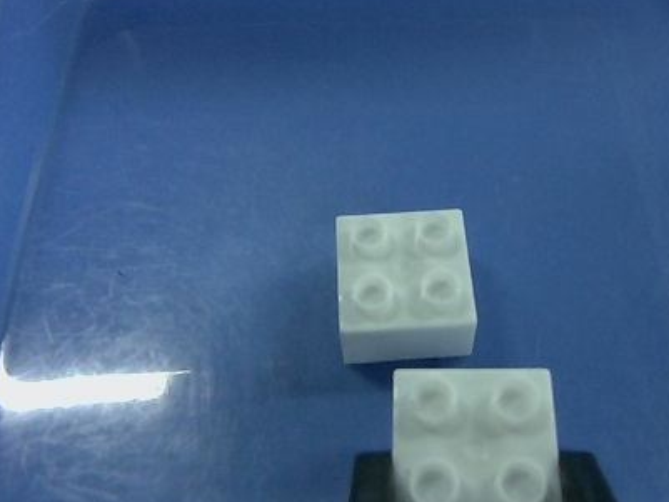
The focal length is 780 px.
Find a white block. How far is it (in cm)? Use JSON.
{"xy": [404, 281], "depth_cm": 18.5}
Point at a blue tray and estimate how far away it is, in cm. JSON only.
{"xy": [623, 62], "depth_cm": 25.3}
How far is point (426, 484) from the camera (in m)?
0.144
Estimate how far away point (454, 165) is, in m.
0.229
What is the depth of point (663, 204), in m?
0.223
